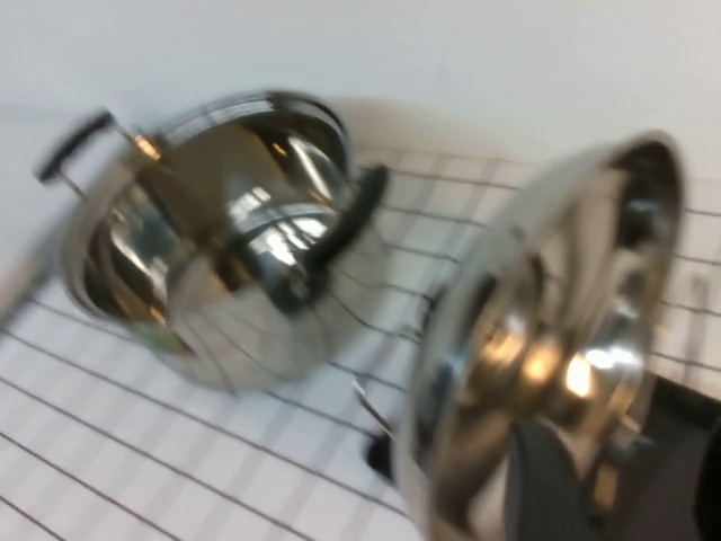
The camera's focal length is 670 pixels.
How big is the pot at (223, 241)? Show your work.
True size: about 23.9 cm
Edge pixels: (204, 107), (238, 391)
Size in pixels = sqrt((238 - 204)^2 + (391 - 107)^2) = 286 px
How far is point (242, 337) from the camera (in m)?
0.455
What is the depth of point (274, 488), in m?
0.475
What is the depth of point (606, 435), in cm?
38.4
